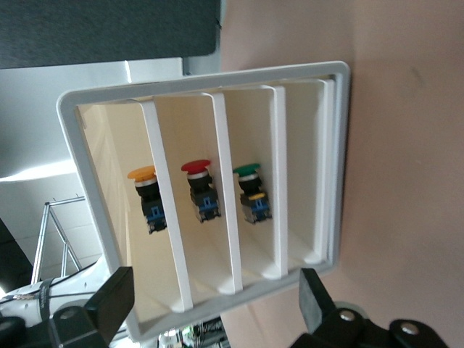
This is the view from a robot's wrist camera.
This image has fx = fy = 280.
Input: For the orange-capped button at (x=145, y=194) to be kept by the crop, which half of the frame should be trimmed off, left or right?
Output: right
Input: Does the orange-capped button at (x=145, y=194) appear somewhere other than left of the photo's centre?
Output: no
